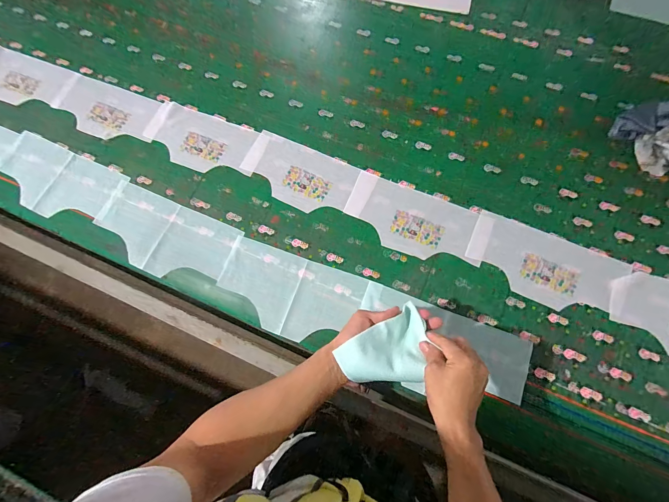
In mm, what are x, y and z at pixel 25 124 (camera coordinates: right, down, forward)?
(-728, -299, 740)

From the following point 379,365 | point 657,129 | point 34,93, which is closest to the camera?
point 379,365

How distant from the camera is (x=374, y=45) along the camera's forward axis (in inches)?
29.51

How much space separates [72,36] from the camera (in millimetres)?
811

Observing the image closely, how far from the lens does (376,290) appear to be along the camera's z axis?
596mm

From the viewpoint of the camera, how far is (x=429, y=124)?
2.262 feet

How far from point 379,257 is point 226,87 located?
550 mm

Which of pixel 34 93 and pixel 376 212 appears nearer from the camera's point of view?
pixel 376 212

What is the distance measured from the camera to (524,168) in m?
0.645

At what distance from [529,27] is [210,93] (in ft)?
2.507

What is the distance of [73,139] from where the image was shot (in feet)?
2.387

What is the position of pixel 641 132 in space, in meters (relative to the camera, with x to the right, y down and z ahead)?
(0.621, -0.238, 0.632)

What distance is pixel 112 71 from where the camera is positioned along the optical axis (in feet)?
2.524

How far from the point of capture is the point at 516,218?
621 mm

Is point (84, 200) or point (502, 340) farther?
point (84, 200)

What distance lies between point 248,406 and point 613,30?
1080 millimetres

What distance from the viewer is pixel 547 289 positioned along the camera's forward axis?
0.582 meters

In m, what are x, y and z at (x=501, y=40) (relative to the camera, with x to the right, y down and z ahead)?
(0.386, -0.485, 0.723)

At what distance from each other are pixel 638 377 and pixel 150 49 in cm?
124.7

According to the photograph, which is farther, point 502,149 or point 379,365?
point 502,149

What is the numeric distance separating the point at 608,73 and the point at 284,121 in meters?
0.722

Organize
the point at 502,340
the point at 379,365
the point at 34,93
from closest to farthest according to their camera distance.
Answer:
1. the point at 379,365
2. the point at 502,340
3. the point at 34,93

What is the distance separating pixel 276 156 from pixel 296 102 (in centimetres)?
14.5
